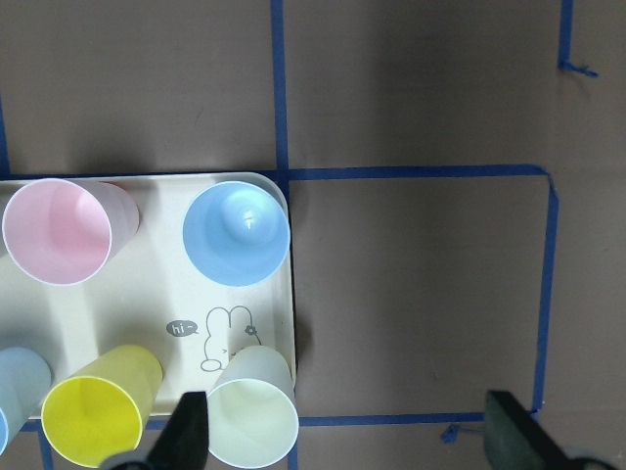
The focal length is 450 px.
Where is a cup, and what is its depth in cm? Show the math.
Pixel: (64, 227)
Endpoints: (70, 181), (70, 284)
Apparent size = 284 - 181 = 103 px
True size ≈ 8.0 cm
Distance from the camera = focal length × true size / apparent size = 450 × 8.0 / 103 = 35.0 cm
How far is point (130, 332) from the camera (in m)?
0.42
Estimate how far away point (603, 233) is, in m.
0.41
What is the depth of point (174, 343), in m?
0.42
